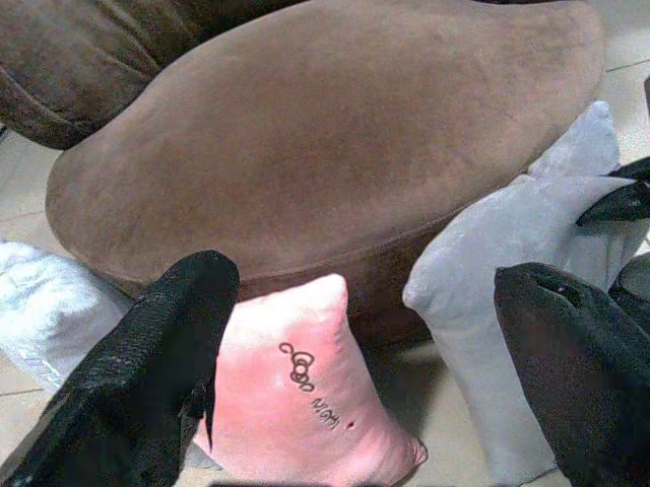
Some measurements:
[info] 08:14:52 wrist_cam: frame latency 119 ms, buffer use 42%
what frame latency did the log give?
the log gave a frame latency of 119 ms.
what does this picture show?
a robot's black gripper fingers are over some small pillows on a tiled floor, next to a brown cushioned piece of furniture.
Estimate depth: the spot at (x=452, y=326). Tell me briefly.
About 0.346m.
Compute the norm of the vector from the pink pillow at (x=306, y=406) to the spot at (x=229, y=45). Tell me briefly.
It's about 0.546m.
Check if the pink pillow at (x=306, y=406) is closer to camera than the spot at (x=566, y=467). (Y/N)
N
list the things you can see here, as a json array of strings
["brown cushioned seat", "pink pillow", "light grey pillows", "black gripper fingers", "tiled floor"]
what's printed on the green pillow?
the pillow with printing is pink, not green
